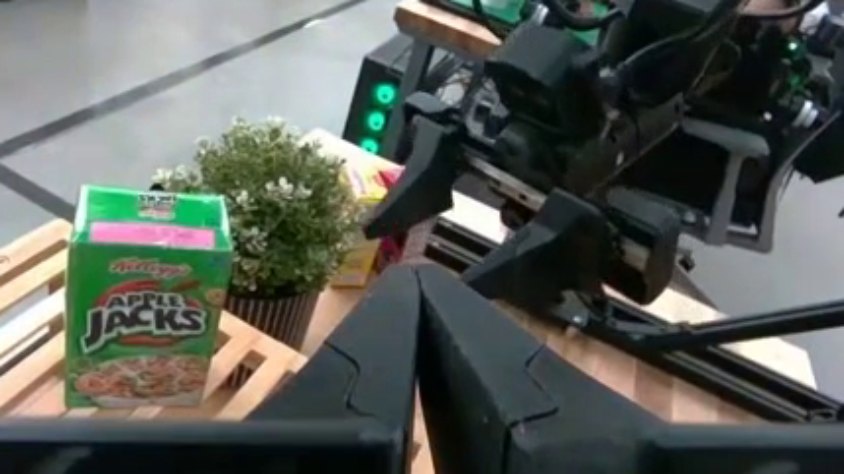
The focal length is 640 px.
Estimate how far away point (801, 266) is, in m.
2.864
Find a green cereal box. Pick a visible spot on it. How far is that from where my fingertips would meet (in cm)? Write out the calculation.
Where the fingertips would meet: at (421, 296), depth ≈ 11.0 cm
Green cereal box: at (150, 244), depth ≈ 28.4 cm
Ahead = object depth - fingertip depth = 28.4 - 11.0 = 17.4 cm
Right of the fingertips ≈ -10.4 cm
Down from the fingertips ≈ 0.8 cm
Straight-line distance = √(ahead² + right² + down²) = √(17.4² + (-10.4)² + 0.8²) = 20.3 cm
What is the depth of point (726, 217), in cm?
194.2
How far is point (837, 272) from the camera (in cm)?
289.1
